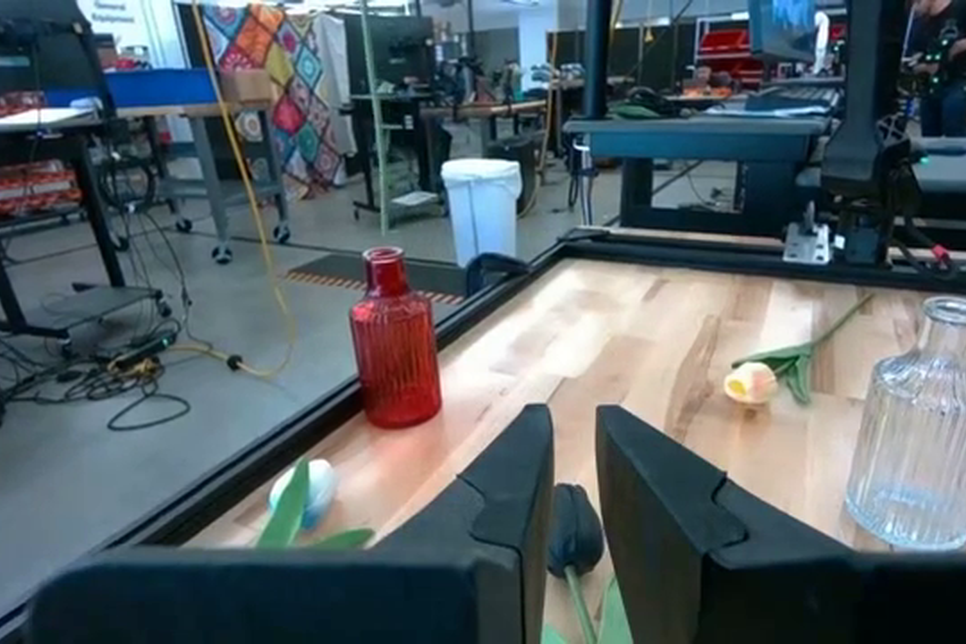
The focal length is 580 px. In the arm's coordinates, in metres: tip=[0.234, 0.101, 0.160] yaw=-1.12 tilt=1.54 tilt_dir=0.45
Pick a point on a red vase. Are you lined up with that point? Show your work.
Red vase: at (394, 338)
Going straight down, the gripper lands: below the image
Offset right in the image ≈ -0.106 m
Offset up in the image ≈ 0.277 m
Image right, in the arm's axes = (cos(yaw), sin(yaw)) = (cos(-1.12), sin(-1.12)) = (0.436, -0.900)
Image up, in the arm's axes = (-sin(yaw), cos(yaw)) = (0.900, 0.436)
Move = offset right × image right + offset up × image up = -0.106 × (0.436, -0.900) + 0.277 × (0.900, 0.436) = (0.203, 0.216) m
Target = tip + move = (0.234, 0.101) + (0.203, 0.216) = (0.437, 0.317) m
Distance to move = √(0.203² + 0.216²) = 0.296 m
Lined up (within 0.02 m)? 0.296 ≥ 0.02, so no
